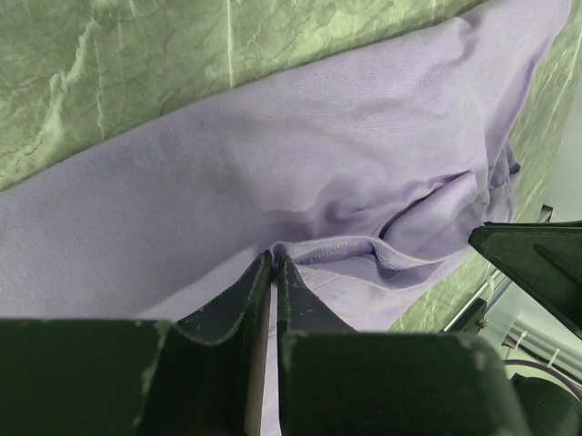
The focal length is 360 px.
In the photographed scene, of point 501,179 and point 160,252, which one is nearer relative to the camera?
point 160,252

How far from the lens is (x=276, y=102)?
142 mm

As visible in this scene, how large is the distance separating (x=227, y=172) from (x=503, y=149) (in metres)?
0.258

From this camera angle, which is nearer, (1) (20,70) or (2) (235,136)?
(1) (20,70)

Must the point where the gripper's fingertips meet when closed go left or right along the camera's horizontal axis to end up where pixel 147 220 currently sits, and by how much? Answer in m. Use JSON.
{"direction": "left", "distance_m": 0.047}

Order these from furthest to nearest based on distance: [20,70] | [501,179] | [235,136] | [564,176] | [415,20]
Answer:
1. [564,176]
2. [501,179]
3. [415,20]
4. [235,136]
5. [20,70]

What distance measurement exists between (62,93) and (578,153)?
53.8 centimetres

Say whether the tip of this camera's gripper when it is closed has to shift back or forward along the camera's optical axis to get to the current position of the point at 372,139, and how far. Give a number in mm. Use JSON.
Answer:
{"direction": "forward", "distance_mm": 28}

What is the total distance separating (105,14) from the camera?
0.098m

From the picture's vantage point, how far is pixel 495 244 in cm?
21.9

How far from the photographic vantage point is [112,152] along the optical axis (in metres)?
0.111

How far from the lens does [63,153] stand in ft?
0.345

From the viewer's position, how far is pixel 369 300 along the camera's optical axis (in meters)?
0.256

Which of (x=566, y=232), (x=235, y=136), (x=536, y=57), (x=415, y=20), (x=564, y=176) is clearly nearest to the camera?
(x=235, y=136)

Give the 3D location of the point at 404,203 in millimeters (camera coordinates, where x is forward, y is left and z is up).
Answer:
(221, -71, 11)

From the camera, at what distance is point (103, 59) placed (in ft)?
0.336

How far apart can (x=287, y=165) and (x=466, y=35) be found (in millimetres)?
125

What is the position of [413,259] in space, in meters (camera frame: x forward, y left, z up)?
(0.229, -0.080, -0.025)

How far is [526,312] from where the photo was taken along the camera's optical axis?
2.146 ft

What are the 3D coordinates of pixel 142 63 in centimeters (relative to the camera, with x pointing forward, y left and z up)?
(10.9, 4.6, 4.9)

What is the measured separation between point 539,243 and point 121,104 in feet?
0.752

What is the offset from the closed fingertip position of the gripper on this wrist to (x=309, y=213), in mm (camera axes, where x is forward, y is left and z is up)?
(31, -16, 21)

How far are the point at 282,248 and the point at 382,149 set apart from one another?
0.073 metres

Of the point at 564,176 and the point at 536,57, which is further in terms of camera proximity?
the point at 564,176

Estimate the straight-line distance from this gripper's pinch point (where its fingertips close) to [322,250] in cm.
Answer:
4.9

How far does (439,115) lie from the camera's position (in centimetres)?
19.6

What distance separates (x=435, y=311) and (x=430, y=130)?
235 mm
